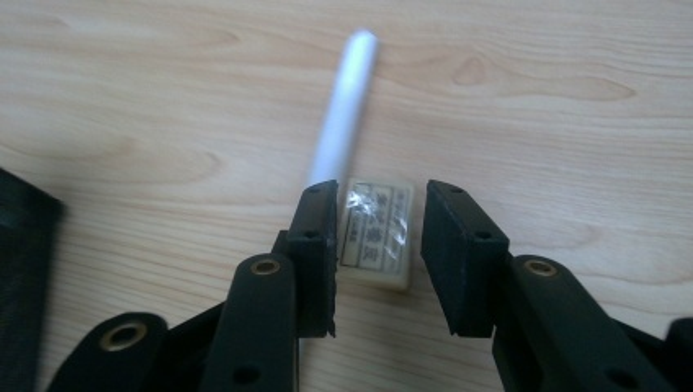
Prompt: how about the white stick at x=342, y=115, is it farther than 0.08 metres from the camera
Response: yes

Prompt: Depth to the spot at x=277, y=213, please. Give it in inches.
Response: 5.0 inches

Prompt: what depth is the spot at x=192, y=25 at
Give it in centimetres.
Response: 17.0 centimetres

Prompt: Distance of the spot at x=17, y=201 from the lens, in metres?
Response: 0.116 metres

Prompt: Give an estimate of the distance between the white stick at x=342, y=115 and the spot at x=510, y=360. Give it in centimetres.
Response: 9.8 centimetres

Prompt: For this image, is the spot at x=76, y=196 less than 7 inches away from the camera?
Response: yes

